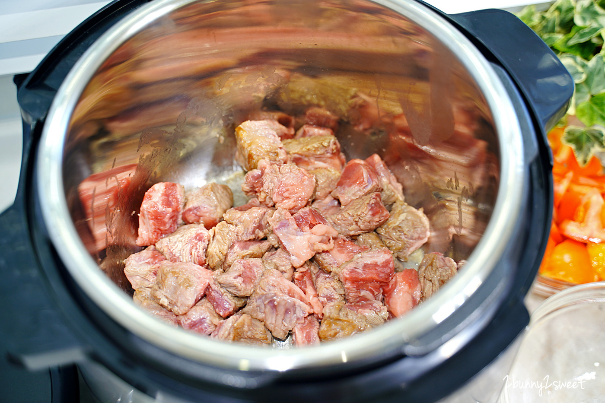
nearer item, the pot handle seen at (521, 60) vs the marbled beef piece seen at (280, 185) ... The pot handle.
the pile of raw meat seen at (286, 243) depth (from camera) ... 28.9 centimetres.
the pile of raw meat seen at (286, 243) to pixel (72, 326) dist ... 12.8 centimetres.
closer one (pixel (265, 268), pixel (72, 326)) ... Pixel (72, 326).
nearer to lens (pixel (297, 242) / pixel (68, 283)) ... Pixel (68, 283).
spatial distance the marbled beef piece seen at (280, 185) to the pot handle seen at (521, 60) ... 15.0 centimetres.
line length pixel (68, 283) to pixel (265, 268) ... 11.4 centimetres.
